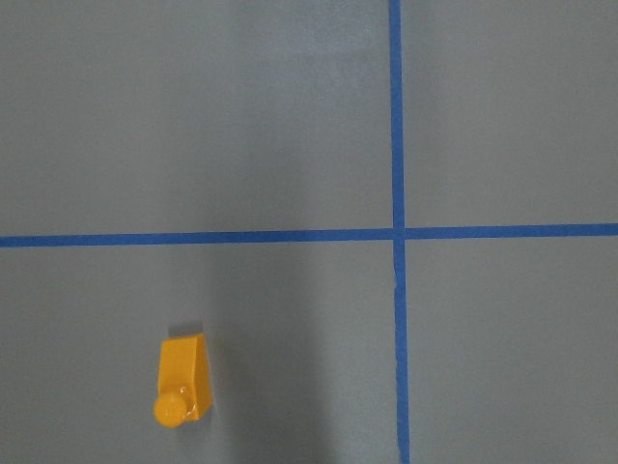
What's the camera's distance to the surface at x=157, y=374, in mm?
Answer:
398 millimeters
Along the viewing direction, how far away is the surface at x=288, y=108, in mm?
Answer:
393 millimeters
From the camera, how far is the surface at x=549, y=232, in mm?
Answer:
372 millimeters
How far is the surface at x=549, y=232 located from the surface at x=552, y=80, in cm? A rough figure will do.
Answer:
13 centimeters
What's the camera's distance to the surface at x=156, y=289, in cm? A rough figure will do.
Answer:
40 centimeters
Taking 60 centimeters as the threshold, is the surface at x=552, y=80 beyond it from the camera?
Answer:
nope
